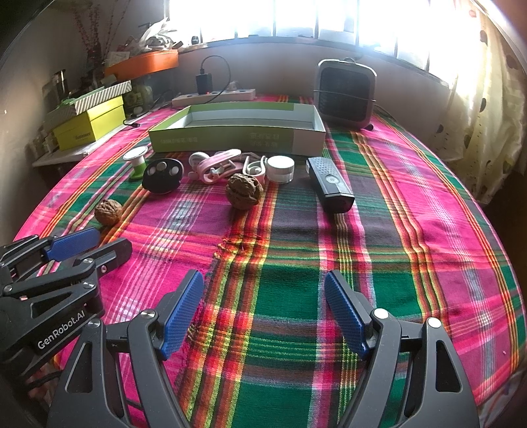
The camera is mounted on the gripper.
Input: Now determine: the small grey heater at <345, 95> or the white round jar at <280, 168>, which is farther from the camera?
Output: The small grey heater
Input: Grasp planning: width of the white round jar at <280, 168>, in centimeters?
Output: 2.7 cm
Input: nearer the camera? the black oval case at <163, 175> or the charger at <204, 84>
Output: The black oval case
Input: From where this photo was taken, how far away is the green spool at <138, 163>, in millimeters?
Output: 206 mm
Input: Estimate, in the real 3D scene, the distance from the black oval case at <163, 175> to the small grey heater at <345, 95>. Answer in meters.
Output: 0.329 m
